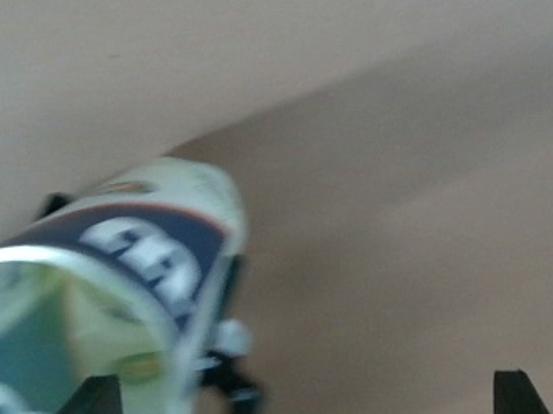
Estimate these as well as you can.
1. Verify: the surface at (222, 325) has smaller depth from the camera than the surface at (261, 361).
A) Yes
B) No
A)
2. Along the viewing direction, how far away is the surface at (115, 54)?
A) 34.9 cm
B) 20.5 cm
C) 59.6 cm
A)
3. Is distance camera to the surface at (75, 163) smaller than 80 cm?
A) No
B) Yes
B)
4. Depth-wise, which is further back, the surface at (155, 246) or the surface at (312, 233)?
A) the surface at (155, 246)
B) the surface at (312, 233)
B)
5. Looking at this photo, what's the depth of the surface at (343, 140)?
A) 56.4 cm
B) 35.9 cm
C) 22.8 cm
B)
